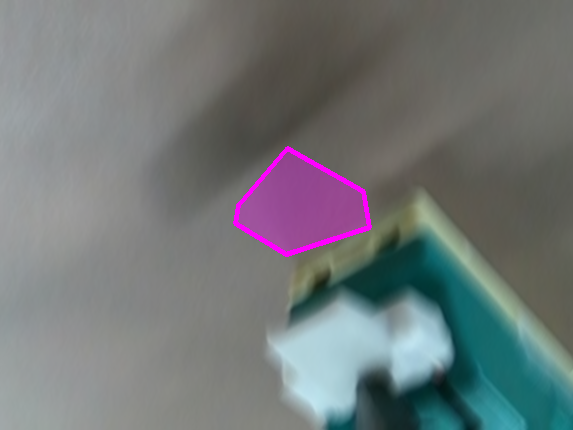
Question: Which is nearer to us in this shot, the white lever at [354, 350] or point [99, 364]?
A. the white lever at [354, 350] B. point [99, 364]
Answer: A

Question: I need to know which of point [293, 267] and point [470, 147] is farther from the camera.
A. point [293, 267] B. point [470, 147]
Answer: A

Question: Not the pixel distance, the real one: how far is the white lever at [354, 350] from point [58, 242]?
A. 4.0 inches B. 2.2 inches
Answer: A

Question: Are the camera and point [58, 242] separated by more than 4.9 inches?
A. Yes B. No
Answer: A

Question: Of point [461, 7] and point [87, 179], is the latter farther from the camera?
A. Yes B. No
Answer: A

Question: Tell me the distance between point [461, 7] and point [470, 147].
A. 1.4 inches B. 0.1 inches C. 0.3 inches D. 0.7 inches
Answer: A

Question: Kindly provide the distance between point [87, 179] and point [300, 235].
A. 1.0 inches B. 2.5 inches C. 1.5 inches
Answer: B

